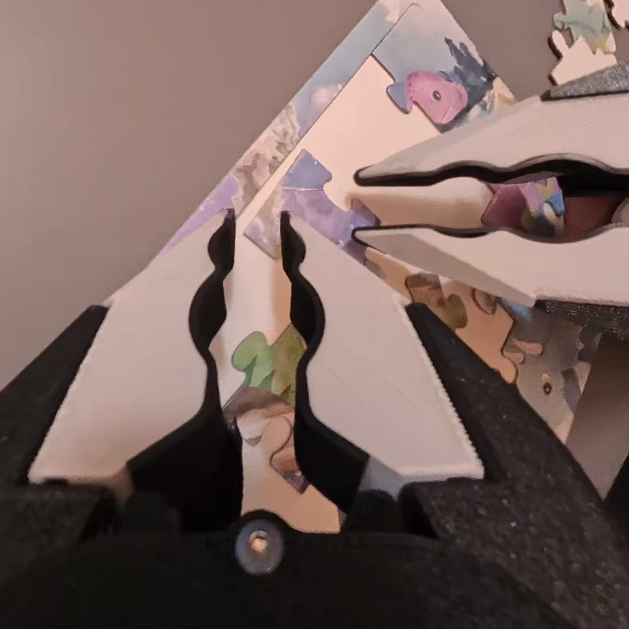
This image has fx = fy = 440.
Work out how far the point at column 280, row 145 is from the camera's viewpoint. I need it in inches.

Around 6.6 inches

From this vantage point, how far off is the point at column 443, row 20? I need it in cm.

Around 21.7 centimeters

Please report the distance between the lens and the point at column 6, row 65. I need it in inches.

Around 4.7 inches

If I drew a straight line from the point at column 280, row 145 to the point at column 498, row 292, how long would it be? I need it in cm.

Around 9.5 centimeters

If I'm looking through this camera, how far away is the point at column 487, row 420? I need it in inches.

Around 3.0 inches

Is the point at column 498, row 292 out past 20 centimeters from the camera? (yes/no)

No

